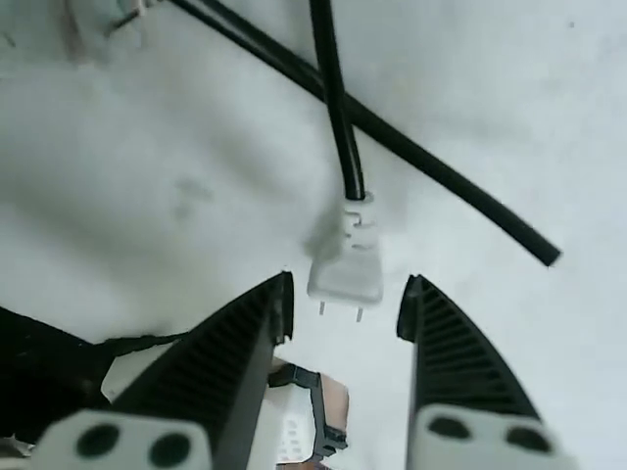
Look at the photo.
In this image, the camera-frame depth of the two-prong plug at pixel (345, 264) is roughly 0.132 m.
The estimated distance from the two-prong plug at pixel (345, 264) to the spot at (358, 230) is 0.011 m.
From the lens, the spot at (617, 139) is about 0.105 m away.
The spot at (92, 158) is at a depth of 0.135 m.
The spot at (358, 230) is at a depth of 0.130 m.
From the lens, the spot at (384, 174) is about 0.121 m away.
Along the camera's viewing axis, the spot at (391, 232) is 0.135 m out.
